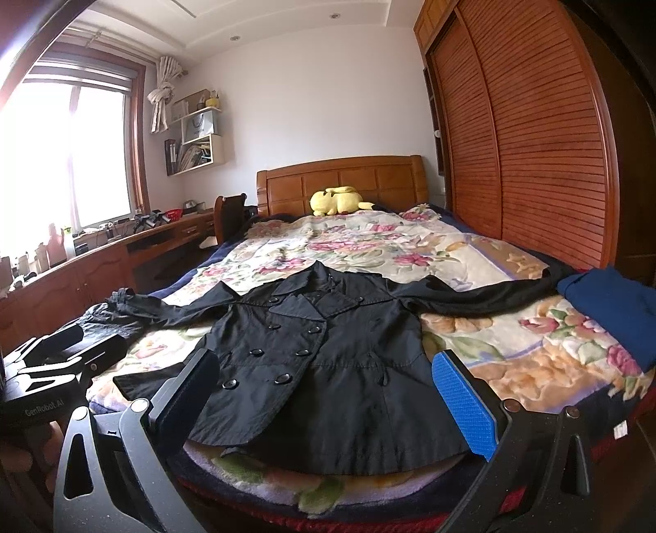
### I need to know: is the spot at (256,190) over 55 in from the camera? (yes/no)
Yes.

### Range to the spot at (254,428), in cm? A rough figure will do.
About 22 cm.

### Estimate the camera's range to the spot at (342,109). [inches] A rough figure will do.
About 69 in.

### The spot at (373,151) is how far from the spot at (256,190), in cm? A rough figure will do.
About 103 cm.

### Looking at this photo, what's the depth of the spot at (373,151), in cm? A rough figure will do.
About 188 cm.

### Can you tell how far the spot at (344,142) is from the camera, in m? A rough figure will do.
About 1.87 m.

